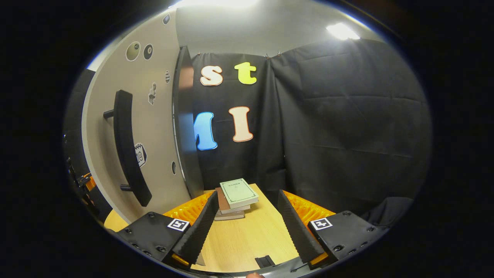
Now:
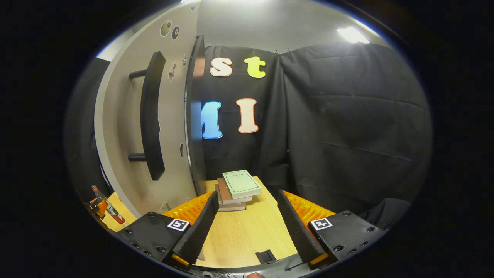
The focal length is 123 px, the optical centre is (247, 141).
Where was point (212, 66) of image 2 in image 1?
[202, 75]
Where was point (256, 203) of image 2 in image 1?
[254, 211]
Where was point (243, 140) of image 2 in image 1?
[238, 149]
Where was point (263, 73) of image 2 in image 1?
[254, 79]
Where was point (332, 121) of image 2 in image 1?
[326, 124]
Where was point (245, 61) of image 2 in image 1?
[235, 67]
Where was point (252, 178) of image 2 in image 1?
[249, 187]
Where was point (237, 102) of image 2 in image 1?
[230, 110]
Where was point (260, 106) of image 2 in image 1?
[254, 113]
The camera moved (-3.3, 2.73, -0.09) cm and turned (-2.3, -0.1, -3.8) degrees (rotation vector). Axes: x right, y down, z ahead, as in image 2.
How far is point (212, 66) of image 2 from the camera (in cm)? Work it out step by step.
Same point in image 1: (202, 75)
Lens distortion: too large to triangulate
Estimated depth ≈ 73.0 cm
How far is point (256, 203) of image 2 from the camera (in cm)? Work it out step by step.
Same point in image 1: (254, 211)
Lens distortion: too large to triangulate
Estimated depth ≈ 57.3 cm
